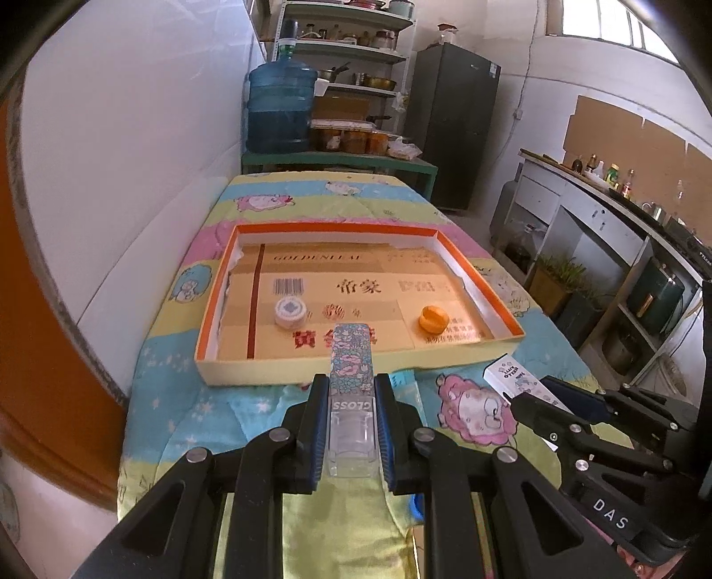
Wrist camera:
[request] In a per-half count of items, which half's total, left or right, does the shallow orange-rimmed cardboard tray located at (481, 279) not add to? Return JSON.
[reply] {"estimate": "left"}
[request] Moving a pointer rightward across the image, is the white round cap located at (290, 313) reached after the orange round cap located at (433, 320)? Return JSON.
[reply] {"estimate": "no"}
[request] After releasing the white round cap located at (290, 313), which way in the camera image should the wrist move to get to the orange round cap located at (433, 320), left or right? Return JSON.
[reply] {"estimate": "right"}
